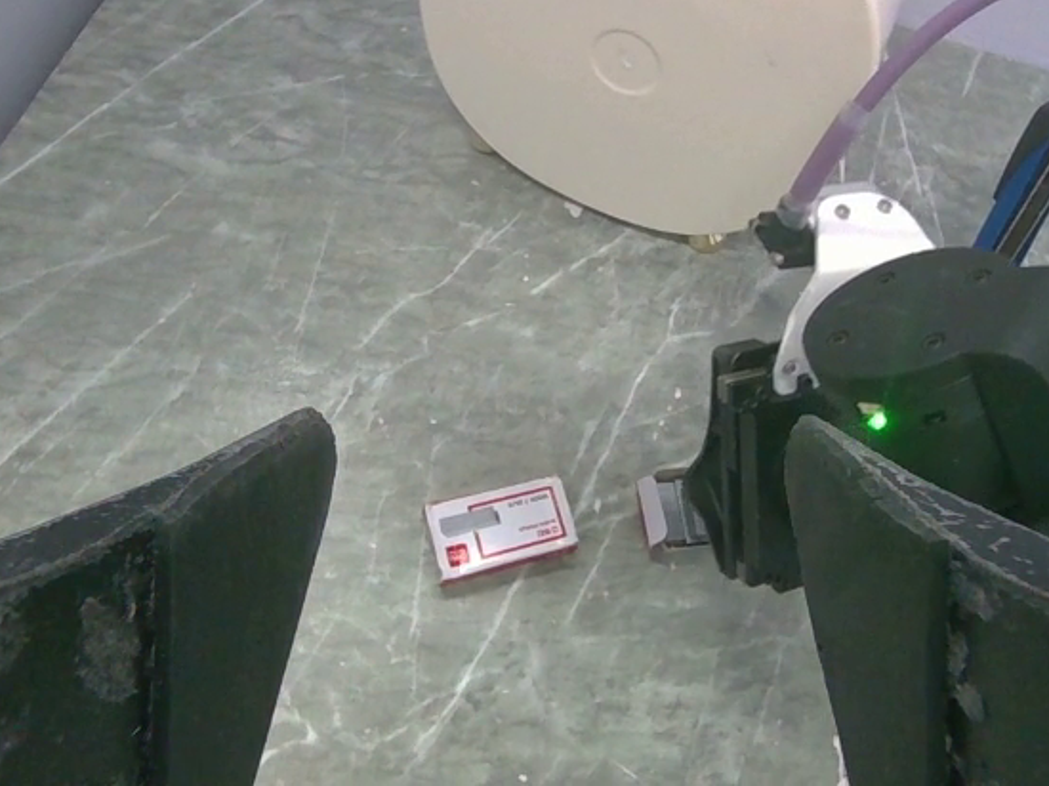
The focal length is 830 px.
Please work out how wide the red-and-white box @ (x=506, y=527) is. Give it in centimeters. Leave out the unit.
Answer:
3.6
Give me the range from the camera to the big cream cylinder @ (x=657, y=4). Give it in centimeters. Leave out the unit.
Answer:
36.6
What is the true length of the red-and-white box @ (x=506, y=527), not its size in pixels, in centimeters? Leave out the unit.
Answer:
6.7
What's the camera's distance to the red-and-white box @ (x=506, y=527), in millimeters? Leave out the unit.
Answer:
398
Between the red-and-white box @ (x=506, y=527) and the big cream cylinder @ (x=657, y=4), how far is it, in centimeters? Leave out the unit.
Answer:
25.2
